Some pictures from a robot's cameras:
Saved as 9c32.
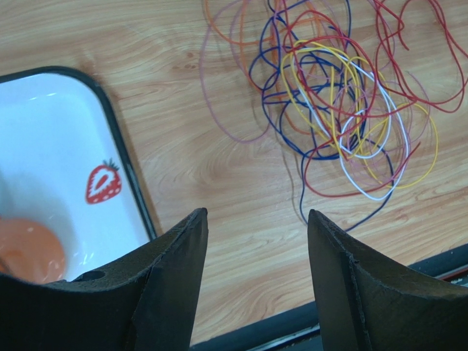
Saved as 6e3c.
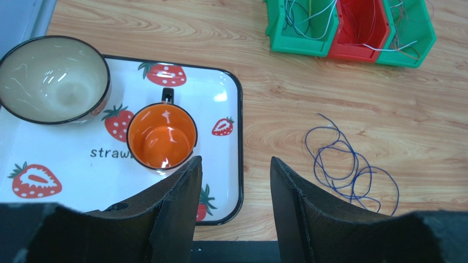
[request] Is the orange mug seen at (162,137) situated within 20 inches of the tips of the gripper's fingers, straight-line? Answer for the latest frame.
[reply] yes
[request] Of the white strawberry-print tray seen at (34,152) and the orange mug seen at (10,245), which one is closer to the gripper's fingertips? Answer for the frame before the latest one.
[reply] the orange mug
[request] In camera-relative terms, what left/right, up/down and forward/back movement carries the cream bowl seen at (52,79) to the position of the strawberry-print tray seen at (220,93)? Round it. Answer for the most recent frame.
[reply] right: 9 inches; down: 0 inches; forward: 4 inches
